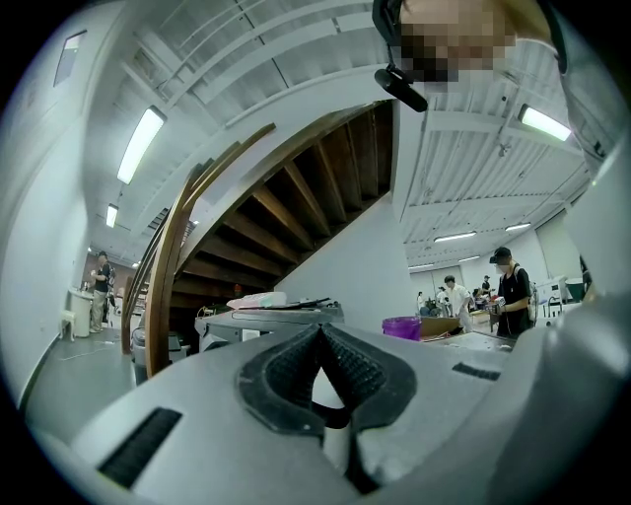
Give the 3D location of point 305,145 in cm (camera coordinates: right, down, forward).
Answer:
(-7.5, -67.3, 83.4)

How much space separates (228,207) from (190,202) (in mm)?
547

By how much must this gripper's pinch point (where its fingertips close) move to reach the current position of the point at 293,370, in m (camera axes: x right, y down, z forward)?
(-0.022, 0.018, -0.036)

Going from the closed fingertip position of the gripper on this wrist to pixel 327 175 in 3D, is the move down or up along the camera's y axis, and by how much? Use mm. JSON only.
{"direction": "up", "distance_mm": 682}

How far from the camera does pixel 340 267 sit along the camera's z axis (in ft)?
5.984

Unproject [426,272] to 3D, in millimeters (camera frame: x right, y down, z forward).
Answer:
(4512, 910, 5308)

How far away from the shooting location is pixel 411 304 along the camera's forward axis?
1.508 m

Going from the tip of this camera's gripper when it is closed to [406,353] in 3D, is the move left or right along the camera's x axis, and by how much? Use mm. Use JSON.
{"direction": "right", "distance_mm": 36}

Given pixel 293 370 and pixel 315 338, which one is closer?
pixel 293 370

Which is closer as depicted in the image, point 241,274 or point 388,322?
point 388,322

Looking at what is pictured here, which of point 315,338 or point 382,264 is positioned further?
point 382,264

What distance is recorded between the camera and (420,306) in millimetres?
5115

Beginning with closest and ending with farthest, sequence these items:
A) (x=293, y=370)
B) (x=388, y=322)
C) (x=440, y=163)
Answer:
(x=293, y=370) → (x=388, y=322) → (x=440, y=163)

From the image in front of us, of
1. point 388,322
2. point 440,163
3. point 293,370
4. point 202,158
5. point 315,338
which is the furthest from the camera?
point 440,163

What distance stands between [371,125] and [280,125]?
0.736m

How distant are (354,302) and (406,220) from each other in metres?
2.167

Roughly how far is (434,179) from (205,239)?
2.801m

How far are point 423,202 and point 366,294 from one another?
201.3cm

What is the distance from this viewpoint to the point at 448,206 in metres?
2.245

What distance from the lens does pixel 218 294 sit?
145.4cm

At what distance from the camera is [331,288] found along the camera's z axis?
177.9cm

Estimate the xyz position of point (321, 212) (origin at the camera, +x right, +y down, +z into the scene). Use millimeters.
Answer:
(54, -417, 1590)

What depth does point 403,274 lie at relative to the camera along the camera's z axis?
1628 millimetres

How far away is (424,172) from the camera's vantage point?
163.2 centimetres

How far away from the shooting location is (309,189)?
1268 millimetres

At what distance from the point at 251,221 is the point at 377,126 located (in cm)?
141.9

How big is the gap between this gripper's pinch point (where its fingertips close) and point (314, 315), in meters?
0.522
